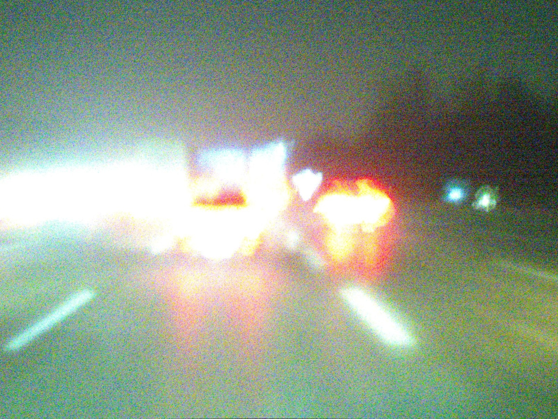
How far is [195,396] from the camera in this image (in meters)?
8.73

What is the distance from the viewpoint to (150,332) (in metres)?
12.6

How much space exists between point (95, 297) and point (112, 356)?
5.64m

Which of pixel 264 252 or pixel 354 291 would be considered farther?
pixel 264 252

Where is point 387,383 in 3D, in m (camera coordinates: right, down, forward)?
(0.85, 1.35, 9.33)

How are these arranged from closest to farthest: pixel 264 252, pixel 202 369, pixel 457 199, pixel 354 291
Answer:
pixel 202 369 → pixel 354 291 → pixel 264 252 → pixel 457 199

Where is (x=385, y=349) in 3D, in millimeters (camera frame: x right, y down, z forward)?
(1036, 1353, 11688)

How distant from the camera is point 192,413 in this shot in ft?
26.5

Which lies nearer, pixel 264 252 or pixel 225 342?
pixel 225 342

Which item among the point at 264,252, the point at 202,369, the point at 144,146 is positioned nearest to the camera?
the point at 202,369

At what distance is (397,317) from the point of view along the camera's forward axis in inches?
540

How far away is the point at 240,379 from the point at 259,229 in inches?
477

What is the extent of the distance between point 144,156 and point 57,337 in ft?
156

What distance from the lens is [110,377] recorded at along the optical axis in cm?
941

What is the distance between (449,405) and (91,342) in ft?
14.5

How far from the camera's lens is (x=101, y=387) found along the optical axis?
9.03m

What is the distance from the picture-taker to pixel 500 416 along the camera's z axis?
8.00 m

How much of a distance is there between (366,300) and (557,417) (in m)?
7.94

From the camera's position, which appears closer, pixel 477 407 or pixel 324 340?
pixel 477 407

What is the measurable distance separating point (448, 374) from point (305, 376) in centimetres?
118

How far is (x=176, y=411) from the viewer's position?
26.9 ft

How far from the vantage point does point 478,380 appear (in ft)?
31.5

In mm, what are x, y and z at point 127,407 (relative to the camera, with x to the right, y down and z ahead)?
(-1046, 1358, 8237)
